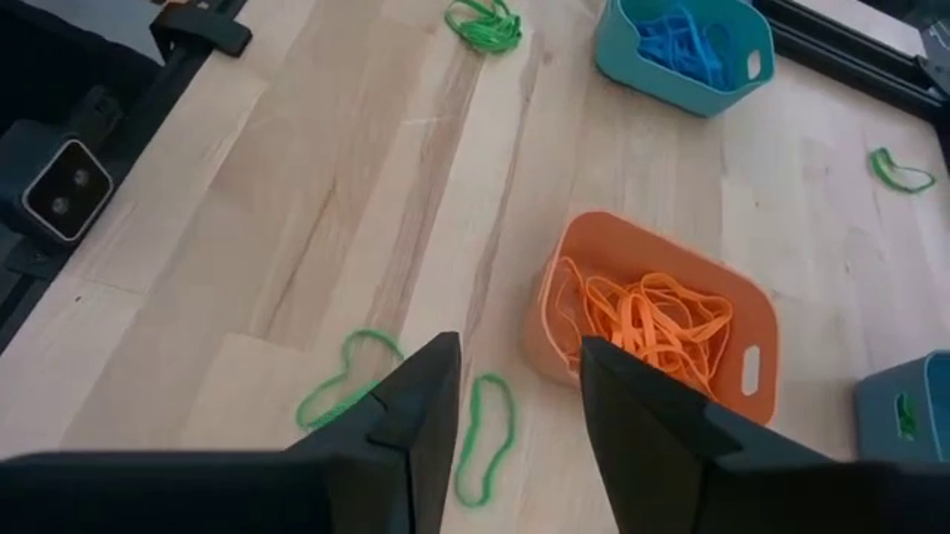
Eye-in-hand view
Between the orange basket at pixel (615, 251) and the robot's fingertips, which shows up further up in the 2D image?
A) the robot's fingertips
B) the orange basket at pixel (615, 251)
B) the orange basket at pixel (615, 251)

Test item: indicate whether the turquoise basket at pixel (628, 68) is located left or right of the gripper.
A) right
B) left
A) right

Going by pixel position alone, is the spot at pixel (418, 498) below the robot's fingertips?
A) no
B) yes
B) yes

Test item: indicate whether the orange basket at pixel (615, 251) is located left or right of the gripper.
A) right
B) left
A) right

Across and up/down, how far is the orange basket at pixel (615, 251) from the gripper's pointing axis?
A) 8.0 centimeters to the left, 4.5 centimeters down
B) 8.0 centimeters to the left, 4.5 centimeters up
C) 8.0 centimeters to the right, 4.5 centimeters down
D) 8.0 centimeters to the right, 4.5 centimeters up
C) 8.0 centimeters to the right, 4.5 centimeters down

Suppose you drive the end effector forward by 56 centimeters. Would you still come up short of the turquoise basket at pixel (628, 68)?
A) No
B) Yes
A) No

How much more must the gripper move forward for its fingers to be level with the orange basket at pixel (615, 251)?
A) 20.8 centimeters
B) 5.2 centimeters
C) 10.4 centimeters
A) 20.8 centimeters

